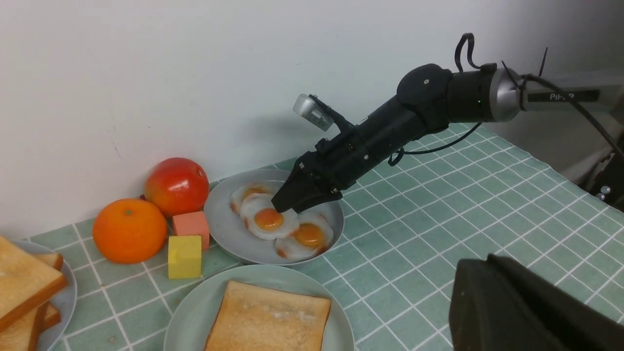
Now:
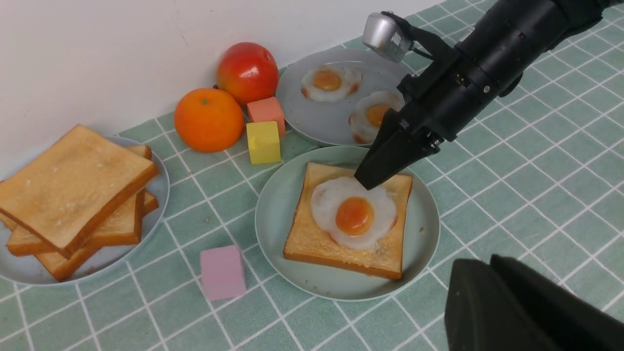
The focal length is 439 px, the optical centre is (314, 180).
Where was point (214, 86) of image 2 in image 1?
[141, 196]
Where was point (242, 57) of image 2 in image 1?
[173, 171]
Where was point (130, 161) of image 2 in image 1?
[37, 271]
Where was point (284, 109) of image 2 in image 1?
[210, 224]
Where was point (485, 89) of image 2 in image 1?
moved
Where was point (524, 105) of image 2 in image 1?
[434, 235]
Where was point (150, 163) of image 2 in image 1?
[59, 274]
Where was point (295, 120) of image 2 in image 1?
[220, 234]
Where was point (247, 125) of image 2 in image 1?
[170, 238]
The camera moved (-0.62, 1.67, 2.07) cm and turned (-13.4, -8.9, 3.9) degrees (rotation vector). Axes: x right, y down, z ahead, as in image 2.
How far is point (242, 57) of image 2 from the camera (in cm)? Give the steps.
Same point in image 1: (173, 171)
Lens distortion: small
Corrected for the turn = (173, 171) rotated by (13.4, 8.9, -3.9) degrees = (239, 75)
Shift in y = 75 - 57 = 18 px
Pixels from centre = 75 - 180 = -105 px
Depth = (focal length * move down - pixels from centre * move ahead) / shift = (439 * 1.67 - (-105) * 2.07) / 18 = (733.13 - (-217.35)) / 18 = 950.48 / 18 = 52.8 cm
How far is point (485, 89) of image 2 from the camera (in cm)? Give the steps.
Same point in image 1: it moved, so can't triangulate
Depth by eye ~ 33.6 cm
